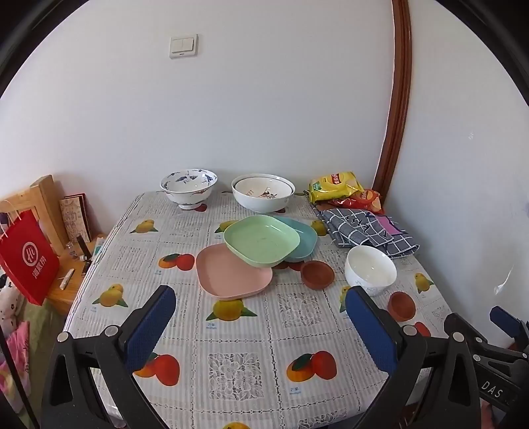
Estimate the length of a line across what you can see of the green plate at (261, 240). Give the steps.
Physical size: about 13.5 cm
Edges: (237, 221), (285, 257)
Apparent size = sqrt((285 - 237)^2 + (257 - 221)^2) = 60 px
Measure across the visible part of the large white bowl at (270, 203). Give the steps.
Physical size: about 18.8 cm
Edges: (232, 193), (293, 193)
Apparent size = 293 - 232 = 61 px
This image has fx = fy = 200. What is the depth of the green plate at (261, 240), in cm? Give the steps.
Depth = focal length * physical size / apparent size = 200 * 13.5 / 60 = 45.0 cm
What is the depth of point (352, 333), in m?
0.306
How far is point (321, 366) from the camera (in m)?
0.259
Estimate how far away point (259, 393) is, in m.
0.220
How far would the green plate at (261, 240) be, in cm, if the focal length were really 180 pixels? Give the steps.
Depth = focal length * physical size / apparent size = 180 * 13.5 / 60 = 40.5 cm
